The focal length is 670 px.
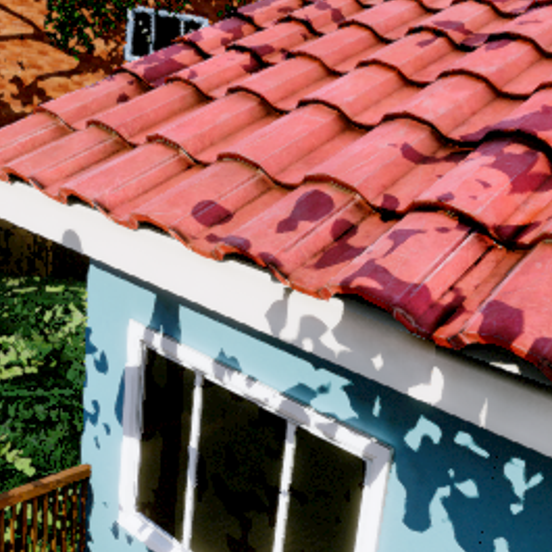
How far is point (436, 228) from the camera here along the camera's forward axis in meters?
2.25

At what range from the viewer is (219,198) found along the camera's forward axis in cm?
289

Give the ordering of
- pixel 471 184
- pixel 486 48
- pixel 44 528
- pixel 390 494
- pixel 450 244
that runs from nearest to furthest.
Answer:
pixel 450 244
pixel 471 184
pixel 390 494
pixel 486 48
pixel 44 528

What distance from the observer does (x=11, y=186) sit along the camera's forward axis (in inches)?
151

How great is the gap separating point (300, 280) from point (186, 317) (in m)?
1.71

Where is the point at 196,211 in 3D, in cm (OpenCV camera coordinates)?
(-29, -26, 283)

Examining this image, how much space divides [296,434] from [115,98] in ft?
7.51

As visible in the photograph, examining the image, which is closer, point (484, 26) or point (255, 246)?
point (255, 246)

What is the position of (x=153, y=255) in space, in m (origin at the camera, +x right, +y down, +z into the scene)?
(-0.49, -0.09, 3.01)

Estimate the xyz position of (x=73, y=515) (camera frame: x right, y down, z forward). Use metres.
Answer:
(-1.30, 1.61, 4.95)

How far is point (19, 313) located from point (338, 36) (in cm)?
975

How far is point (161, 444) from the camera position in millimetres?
4339

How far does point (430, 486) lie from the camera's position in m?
2.85

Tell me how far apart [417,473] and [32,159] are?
2.42 metres

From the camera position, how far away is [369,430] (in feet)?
10.1

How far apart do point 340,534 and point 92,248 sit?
5.93ft

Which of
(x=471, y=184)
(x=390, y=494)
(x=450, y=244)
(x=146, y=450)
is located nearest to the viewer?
(x=450, y=244)

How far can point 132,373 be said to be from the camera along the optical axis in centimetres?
438

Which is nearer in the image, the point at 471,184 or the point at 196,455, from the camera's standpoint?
the point at 471,184

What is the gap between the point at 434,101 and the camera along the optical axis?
2.98 metres

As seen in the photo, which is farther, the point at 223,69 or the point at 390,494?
the point at 223,69

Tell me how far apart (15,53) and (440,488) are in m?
18.9

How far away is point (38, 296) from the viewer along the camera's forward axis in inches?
503
